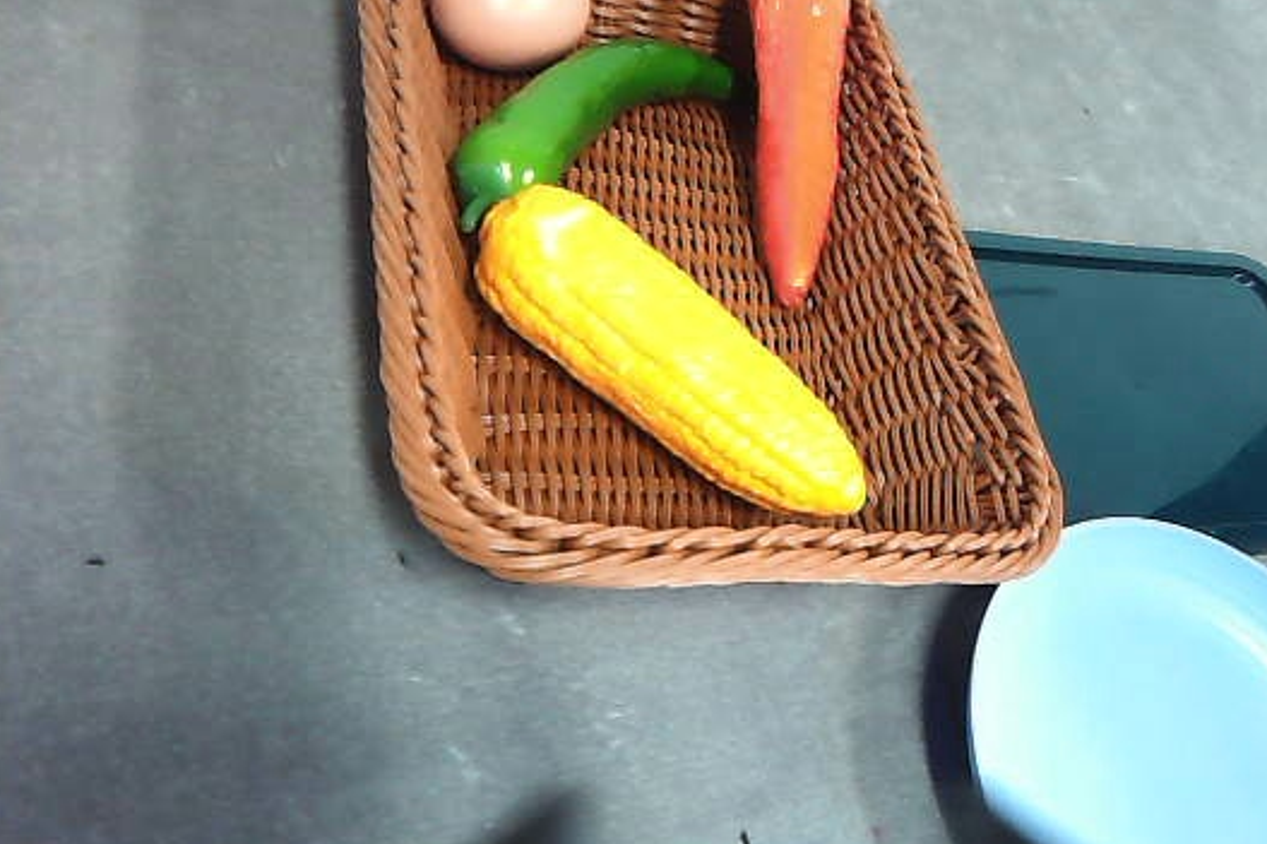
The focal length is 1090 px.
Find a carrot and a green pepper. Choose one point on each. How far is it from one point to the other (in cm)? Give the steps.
Carrot: pixel (799, 119), depth ≈ 40.3 cm
Green pepper: pixel (556, 114), depth ≈ 36.8 cm
Difference across the image ≈ 8.3 cm
Depth difference = 40.3 - 36.8 = 3.5 cm
Distance = √(difference across the image² + depth difference²) = √(8.3² + 3.5²) = 9.0 cm
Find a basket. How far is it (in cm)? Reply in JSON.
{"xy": [436, 426], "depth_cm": 26.0}
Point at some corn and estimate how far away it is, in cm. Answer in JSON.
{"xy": [667, 349], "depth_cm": 31.7}
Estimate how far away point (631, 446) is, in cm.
34.8
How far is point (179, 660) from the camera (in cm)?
27.5
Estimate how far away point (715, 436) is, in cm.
31.9
